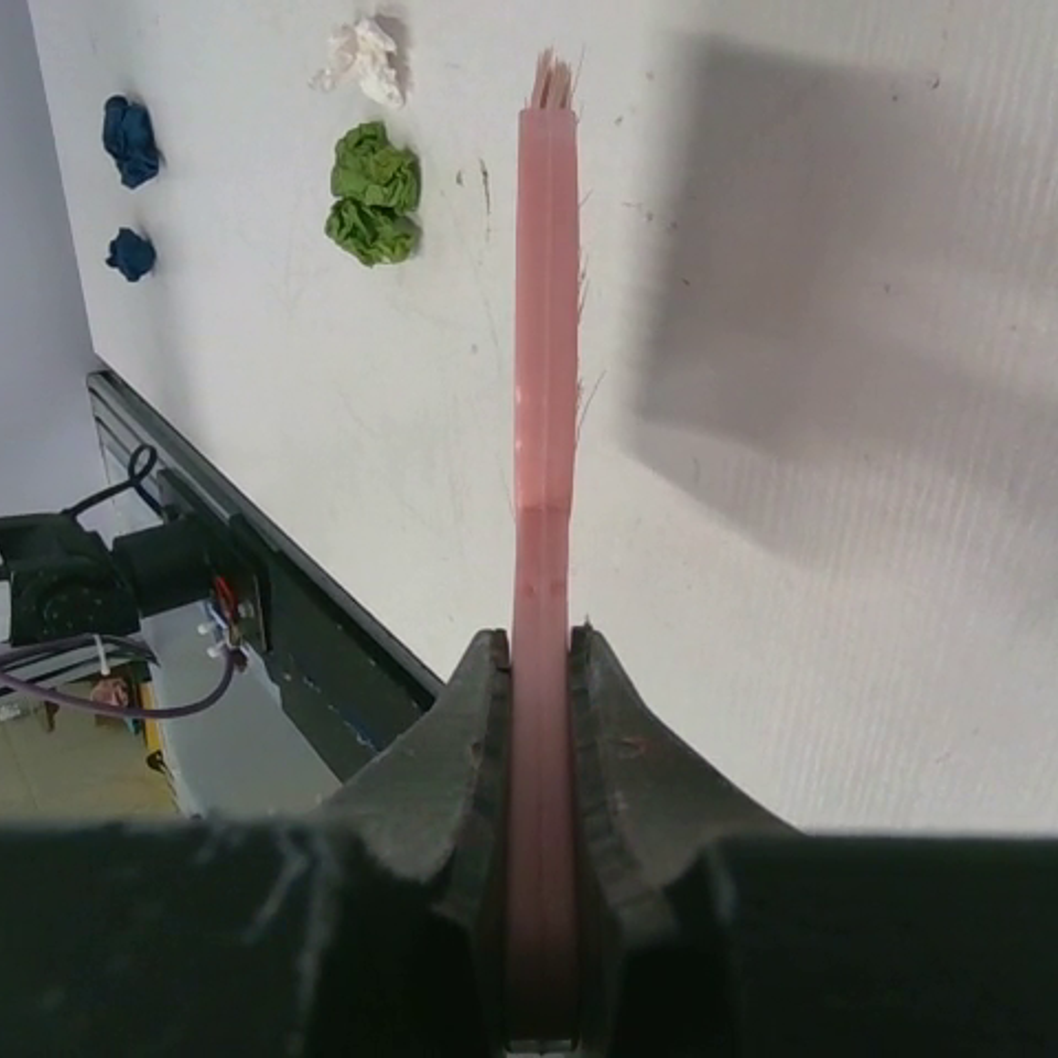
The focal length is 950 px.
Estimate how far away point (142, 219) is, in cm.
63.6
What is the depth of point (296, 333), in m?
0.49
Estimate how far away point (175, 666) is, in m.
0.95
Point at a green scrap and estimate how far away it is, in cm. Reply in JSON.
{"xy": [366, 230], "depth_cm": 37.1}
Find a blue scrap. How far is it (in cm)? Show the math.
Location: (133, 148)
Opposite edges: (117, 94), (140, 182)
Size in pixels = √((140 - 117)² + (182 - 94)²) = 91 px
Real size ≈ 5.6 cm
Depth = focal length × real size / size in pixels = 950 × 5.6 / 91 = 58.5 cm
